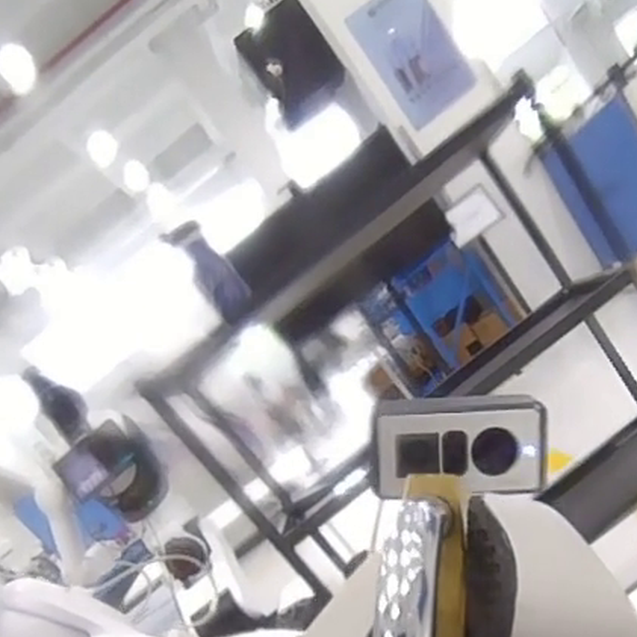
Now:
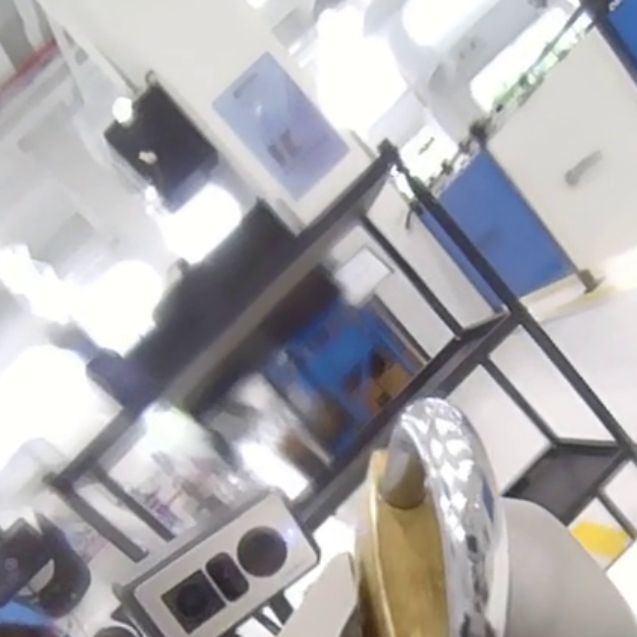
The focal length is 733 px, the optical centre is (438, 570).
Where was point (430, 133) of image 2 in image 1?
[565, 73]
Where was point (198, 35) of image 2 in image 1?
out of view
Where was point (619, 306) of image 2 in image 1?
out of view
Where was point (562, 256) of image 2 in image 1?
out of view
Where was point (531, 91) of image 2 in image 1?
out of view
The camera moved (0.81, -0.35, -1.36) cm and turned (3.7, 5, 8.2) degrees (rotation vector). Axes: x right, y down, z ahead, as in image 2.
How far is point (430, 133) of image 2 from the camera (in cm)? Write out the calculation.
Same point in image 1: (565, 73)
Lens distortion: too large to triangulate
Estimated depth ≈ 469.2 cm
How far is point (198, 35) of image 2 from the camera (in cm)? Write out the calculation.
Same point in image 1: out of view, so can't triangulate
Estimated depth ≈ 226.7 cm
